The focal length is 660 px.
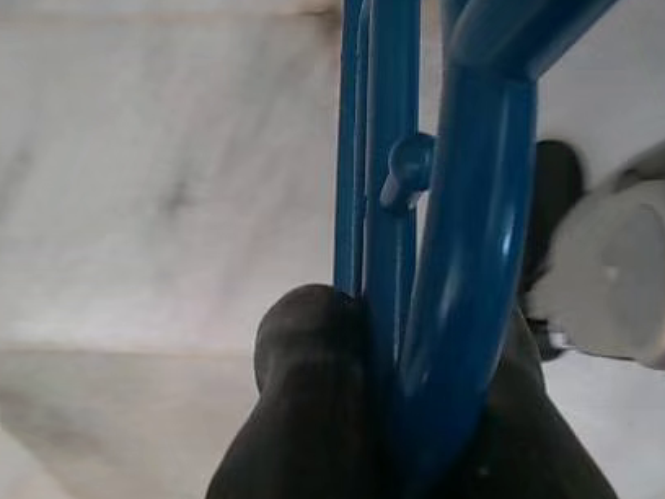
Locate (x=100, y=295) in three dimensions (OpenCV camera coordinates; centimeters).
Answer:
(-22.5, 4.5, 61.9)

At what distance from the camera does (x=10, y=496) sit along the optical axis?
26.18 inches

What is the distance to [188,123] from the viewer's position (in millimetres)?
590

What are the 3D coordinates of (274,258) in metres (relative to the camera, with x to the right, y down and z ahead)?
(-0.054, 0.009, 0.604)

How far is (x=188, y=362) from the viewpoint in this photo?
626 mm

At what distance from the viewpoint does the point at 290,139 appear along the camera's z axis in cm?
58.9

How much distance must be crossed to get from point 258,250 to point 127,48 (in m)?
0.214

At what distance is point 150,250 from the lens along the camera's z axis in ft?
1.999

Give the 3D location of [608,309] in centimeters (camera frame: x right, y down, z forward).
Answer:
(12.9, 2.8, 30.4)

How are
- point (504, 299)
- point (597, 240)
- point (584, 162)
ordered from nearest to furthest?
point (504, 299) < point (597, 240) < point (584, 162)

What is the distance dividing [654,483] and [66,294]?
23.88 inches

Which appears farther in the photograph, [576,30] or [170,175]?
[170,175]

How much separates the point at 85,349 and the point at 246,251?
0.193 meters

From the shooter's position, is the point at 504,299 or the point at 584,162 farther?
the point at 584,162

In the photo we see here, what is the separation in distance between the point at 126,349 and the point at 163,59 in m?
0.276

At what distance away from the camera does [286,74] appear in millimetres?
581

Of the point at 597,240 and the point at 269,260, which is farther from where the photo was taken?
the point at 269,260

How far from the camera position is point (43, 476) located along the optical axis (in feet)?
2.164

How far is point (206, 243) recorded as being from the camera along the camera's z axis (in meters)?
0.606

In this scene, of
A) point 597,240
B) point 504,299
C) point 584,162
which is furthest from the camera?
point 584,162

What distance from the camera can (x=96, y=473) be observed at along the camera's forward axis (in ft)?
2.143

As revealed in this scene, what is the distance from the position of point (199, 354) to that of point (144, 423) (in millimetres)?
96

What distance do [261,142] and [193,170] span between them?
68 millimetres
